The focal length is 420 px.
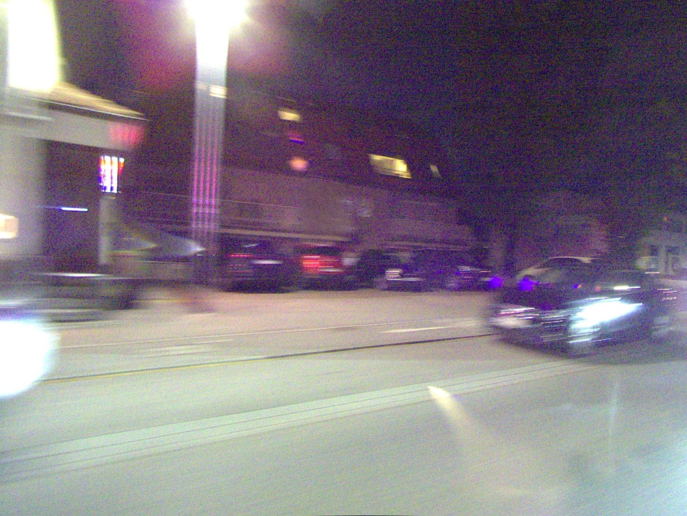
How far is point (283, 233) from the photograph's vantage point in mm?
20240

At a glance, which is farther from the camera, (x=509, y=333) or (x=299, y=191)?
(x=299, y=191)

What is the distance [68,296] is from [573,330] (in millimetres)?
8811

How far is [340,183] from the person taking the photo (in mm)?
23161

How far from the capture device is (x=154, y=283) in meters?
13.7

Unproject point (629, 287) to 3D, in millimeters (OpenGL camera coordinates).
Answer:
(5228, -518, -7399)

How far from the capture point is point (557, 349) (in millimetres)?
6725

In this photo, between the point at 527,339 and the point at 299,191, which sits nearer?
the point at 527,339

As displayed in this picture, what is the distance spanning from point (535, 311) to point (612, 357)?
140cm

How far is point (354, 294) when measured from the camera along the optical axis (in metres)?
13.0

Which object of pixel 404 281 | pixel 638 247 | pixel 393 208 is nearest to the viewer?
pixel 404 281

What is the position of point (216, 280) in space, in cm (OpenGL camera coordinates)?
(-373, -62, -1273)

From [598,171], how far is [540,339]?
17.1m

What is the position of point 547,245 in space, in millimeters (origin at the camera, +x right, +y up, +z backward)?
(12014, 719, -24149)

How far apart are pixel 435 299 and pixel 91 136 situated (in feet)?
29.0

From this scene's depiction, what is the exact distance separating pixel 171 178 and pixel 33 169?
51.4ft

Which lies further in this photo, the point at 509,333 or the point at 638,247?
the point at 638,247

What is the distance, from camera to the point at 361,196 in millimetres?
23984

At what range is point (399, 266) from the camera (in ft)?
48.4

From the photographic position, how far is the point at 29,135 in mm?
7461

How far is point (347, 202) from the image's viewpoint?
23.5 m

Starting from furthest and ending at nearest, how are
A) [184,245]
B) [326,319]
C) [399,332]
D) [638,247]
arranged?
[638,247] → [184,245] → [326,319] → [399,332]

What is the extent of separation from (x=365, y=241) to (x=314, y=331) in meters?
16.7
